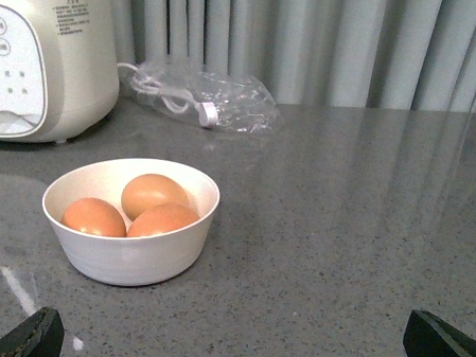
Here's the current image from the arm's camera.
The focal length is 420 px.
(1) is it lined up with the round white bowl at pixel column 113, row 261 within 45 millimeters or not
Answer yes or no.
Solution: no
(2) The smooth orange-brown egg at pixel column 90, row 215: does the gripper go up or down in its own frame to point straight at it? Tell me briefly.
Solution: Go down.
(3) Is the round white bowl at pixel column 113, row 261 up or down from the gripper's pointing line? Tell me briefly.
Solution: The gripper should go down.
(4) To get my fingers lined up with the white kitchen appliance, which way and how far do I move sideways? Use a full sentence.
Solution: For the fingers to line up with the white kitchen appliance, the hand should shift 183 millimeters to the left.
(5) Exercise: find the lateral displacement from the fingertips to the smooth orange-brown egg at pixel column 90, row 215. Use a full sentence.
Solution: The left-right offset of the smooth orange-brown egg at pixel column 90, row 215 with respect to the end effector is 73 millimeters to the left.
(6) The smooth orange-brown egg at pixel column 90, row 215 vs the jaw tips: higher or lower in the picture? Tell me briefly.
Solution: In the picture, the smooth orange-brown egg at pixel column 90, row 215 appears higher than the jaw tips.
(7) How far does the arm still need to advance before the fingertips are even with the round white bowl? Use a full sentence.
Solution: The gripper's remaining advance to be level with the round white bowl is 132 millimeters.
